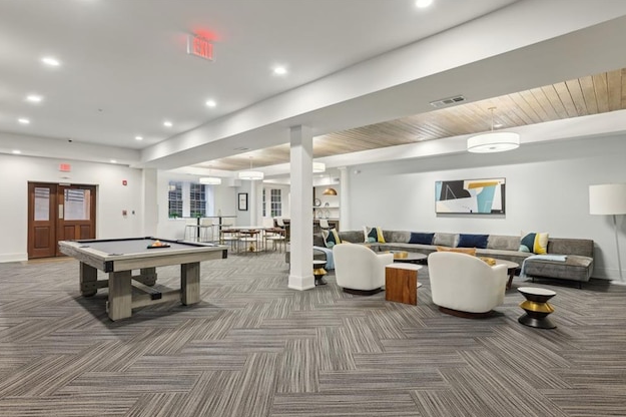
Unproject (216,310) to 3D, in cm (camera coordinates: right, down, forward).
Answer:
(-126, 133, 429)

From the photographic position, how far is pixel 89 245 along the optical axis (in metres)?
5.01

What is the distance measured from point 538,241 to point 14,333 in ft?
27.5

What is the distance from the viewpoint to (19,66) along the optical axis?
4167mm

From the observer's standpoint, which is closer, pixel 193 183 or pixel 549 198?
pixel 549 198

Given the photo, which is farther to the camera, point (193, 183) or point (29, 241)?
point (193, 183)

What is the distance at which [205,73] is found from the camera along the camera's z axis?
14.4ft

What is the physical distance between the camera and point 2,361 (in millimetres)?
2838

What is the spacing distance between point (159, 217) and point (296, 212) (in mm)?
9228

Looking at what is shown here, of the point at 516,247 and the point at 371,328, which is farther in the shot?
the point at 516,247

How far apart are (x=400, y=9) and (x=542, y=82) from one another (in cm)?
193

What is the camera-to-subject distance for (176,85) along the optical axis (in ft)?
15.7

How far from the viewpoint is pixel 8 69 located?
425cm

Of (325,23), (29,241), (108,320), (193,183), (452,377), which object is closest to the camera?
(452,377)

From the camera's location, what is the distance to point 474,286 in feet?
12.6

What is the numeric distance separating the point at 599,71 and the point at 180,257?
16.6 feet

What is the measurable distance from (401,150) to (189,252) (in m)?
6.24

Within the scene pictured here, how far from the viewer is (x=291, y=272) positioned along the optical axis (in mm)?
5521

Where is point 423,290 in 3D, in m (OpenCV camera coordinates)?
(1.81, 1.34, 5.37)

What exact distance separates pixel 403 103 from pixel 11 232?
964cm

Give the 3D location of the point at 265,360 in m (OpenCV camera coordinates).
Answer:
(-0.41, 1.33, 2.87)

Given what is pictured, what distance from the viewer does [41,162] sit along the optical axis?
8.57m

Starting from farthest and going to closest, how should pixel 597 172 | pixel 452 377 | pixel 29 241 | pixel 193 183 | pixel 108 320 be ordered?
pixel 193 183
pixel 29 241
pixel 597 172
pixel 108 320
pixel 452 377
